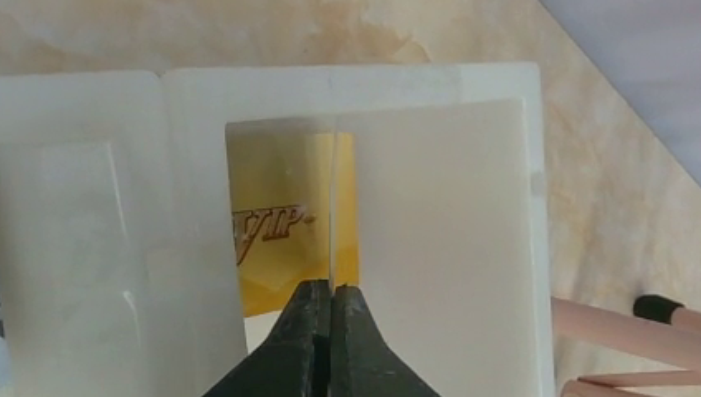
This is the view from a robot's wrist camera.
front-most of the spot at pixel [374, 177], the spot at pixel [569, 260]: spot at pixel [374, 177]
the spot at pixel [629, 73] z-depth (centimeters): 40.1
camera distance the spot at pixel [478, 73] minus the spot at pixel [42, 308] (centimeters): 3.5
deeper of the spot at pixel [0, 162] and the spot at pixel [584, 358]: spot at pixel [584, 358]
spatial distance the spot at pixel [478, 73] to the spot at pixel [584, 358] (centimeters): 23.6
